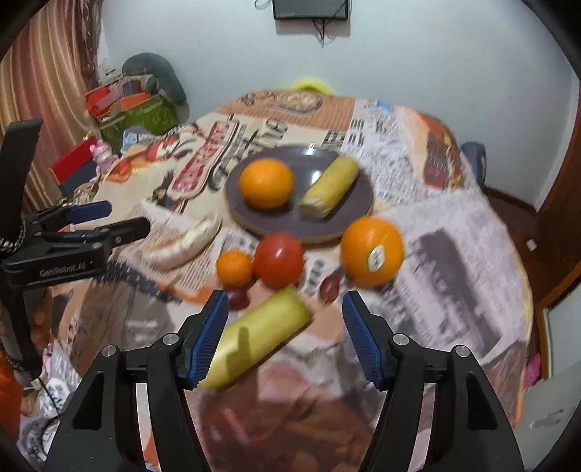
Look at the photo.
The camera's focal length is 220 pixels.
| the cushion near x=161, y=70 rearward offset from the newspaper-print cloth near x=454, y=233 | 75.0 centimetres. |
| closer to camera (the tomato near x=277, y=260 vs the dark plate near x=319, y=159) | The tomato. |
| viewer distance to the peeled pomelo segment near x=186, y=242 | 22.1 centimetres. |
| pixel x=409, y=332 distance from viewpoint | 17.6 centimetres. |
